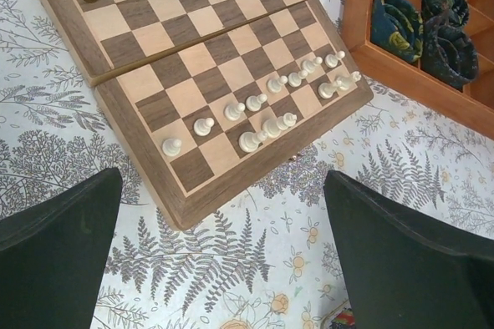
> Grasp planning: width of the board located at (177, 91)? Measure in meters. A rough figure will do. Number only.
0.14
> How far is the board located at (177, 91) from the cloth located at (396, 20)? Measure in meters. A rough figure will do. Number only.
0.31
> Which is the far one, the cloth located at (396, 20) or the board located at (177, 91)?
cloth
